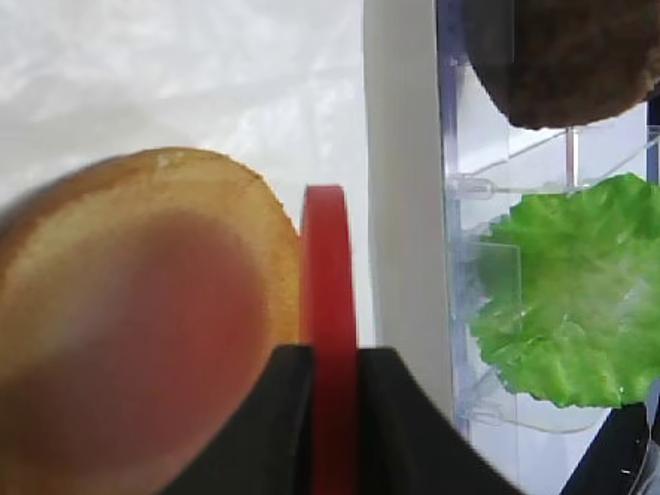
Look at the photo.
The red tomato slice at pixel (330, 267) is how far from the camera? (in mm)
120 mm

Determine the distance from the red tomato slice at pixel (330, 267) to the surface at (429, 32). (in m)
0.146 m

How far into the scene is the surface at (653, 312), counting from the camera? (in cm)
32.0 cm

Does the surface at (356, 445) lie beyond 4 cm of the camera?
yep

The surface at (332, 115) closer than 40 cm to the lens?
yep

